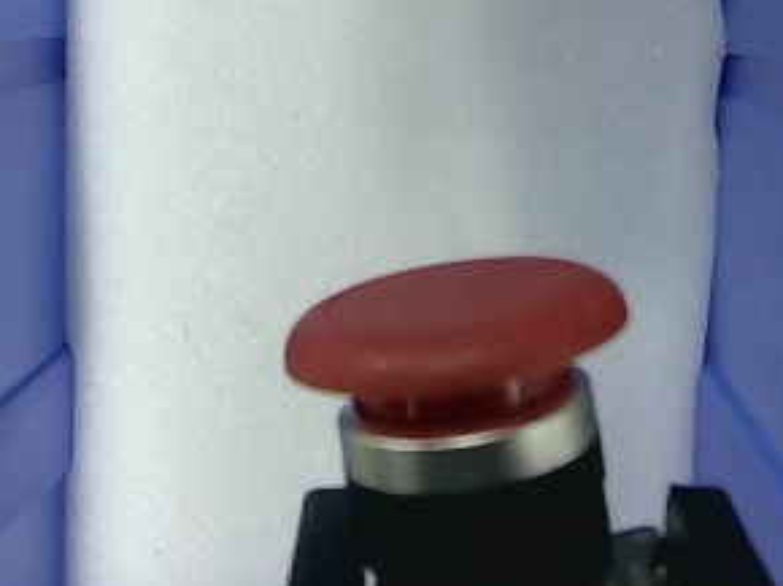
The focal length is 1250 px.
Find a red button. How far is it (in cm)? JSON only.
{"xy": [444, 347], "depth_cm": 12.4}
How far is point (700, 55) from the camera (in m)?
0.324
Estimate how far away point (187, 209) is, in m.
0.331
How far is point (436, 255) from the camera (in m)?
0.330
